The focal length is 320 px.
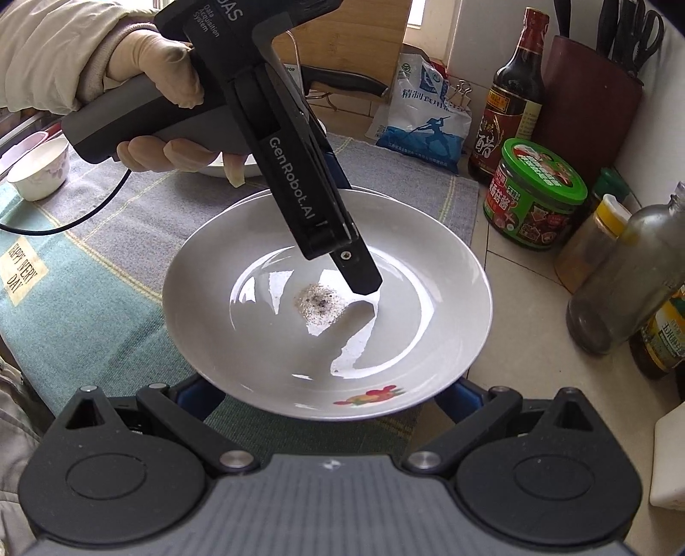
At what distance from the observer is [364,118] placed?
0.467 metres

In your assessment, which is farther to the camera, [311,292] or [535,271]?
[535,271]

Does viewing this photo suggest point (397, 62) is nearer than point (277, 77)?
No

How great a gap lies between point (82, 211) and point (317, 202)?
12.39 inches

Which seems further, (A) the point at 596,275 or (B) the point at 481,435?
(A) the point at 596,275

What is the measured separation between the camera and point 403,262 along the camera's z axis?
192mm

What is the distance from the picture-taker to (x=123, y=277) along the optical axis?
0.719 feet

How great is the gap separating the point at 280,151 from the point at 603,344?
27.7 cm

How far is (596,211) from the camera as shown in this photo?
0.705ft

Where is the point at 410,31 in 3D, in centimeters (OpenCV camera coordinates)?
(14.0, -46.2, 40.8)

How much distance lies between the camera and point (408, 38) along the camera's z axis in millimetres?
420

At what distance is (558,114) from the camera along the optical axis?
255 mm

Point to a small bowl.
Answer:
(40, 171)

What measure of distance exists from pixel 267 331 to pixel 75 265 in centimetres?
21.7

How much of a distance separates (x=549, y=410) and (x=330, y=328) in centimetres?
11.7

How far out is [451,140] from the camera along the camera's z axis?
34.1 centimetres

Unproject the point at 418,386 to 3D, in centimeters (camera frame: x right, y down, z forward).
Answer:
(3.5, 3.7, 11.9)

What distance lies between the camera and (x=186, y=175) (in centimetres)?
31.5
